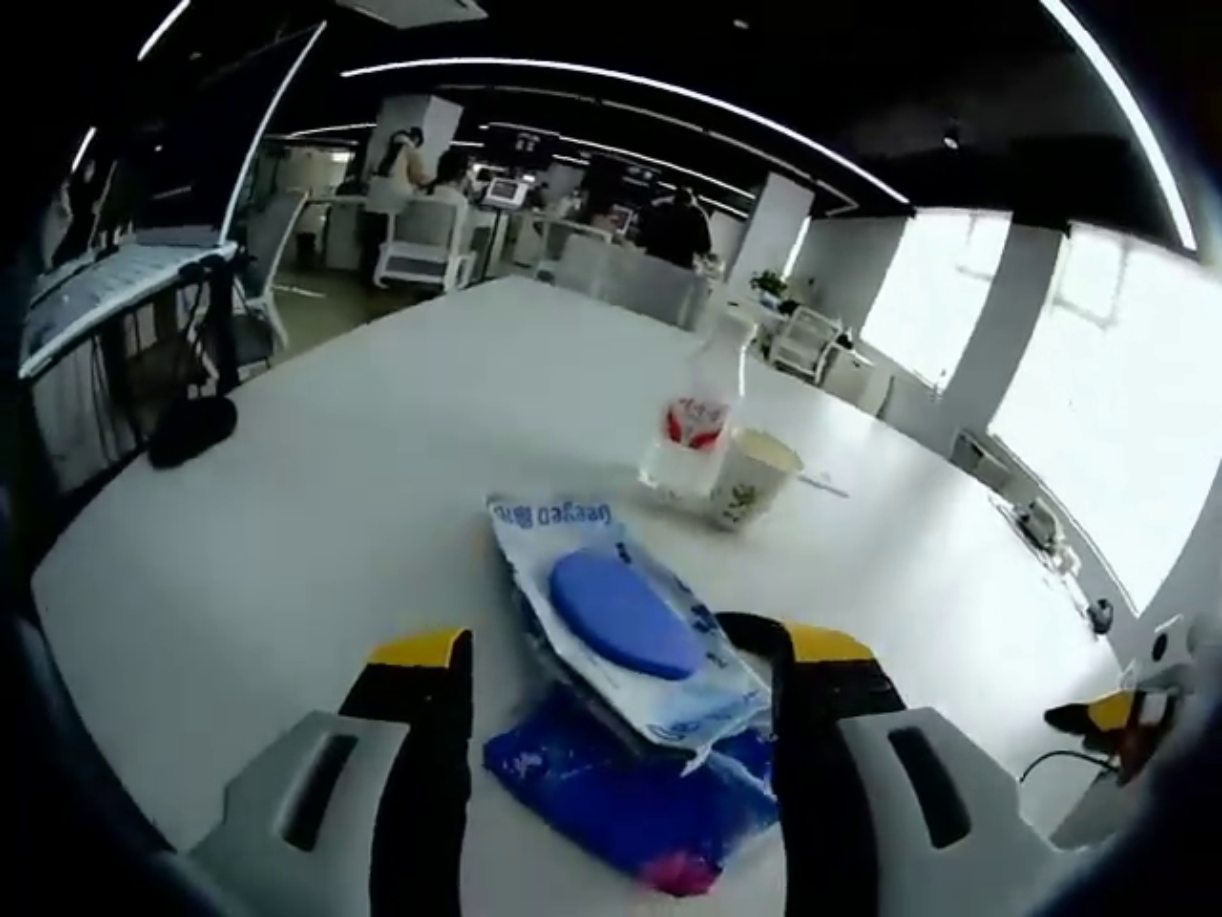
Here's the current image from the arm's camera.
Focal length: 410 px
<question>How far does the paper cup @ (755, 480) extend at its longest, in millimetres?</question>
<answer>I'd guess 97 millimetres.</answer>
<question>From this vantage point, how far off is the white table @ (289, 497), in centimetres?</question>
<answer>Its depth is about 21.6 centimetres.</answer>
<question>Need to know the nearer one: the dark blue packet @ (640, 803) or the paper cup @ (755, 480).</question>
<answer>It looks like the dark blue packet is nearer.</answer>
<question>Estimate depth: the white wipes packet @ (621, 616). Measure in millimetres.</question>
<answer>I'd say 206 millimetres.</answer>
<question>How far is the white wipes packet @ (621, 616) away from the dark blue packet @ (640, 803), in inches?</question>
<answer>approx 4.0 inches</answer>
